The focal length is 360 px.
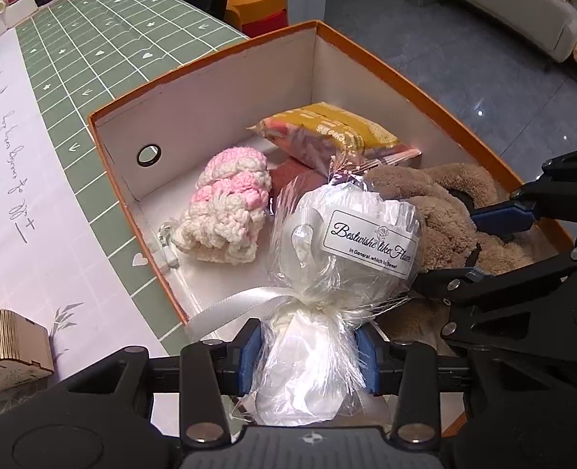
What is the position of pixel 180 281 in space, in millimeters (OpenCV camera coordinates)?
(-90, 38, 286)

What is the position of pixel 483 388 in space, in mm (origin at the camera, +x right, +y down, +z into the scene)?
(44, 35, 67)

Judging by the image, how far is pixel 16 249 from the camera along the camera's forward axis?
30.3cm

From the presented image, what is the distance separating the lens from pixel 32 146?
0.371m

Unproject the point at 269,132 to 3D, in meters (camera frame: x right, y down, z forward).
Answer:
(-0.017, -0.087, 0.301)

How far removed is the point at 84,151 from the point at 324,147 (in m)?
0.285

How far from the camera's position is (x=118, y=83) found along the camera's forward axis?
1.371 ft

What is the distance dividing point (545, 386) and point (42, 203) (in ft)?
1.413

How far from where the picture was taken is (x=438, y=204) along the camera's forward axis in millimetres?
187

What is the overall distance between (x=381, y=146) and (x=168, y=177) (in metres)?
0.197

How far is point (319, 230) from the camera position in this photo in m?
0.129

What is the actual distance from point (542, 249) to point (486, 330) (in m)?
0.122

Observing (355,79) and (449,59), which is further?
(449,59)

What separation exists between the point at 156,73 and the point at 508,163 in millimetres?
1418

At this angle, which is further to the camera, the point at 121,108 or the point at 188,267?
the point at 188,267

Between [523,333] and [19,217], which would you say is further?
[19,217]

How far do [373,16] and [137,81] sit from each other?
6.301 feet

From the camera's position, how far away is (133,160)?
0.286 m

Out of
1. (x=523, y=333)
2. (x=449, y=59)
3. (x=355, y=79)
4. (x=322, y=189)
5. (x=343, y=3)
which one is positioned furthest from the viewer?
(x=343, y=3)

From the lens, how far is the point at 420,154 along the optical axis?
10.75 inches

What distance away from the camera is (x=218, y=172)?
0.865ft

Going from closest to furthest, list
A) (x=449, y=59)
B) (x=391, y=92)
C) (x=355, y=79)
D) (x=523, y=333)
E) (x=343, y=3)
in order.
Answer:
1. (x=523, y=333)
2. (x=391, y=92)
3. (x=355, y=79)
4. (x=449, y=59)
5. (x=343, y=3)

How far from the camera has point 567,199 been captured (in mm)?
128
